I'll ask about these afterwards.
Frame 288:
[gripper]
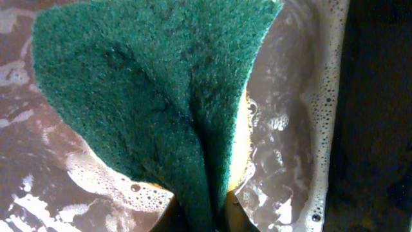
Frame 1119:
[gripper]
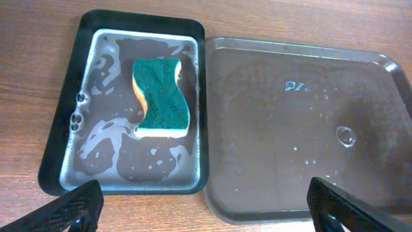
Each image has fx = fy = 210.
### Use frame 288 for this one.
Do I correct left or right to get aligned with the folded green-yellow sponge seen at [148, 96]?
left

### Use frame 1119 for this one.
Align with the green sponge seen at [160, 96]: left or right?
left

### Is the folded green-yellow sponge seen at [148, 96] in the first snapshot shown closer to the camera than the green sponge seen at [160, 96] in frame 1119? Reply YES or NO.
YES

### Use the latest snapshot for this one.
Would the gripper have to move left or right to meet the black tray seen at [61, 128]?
left

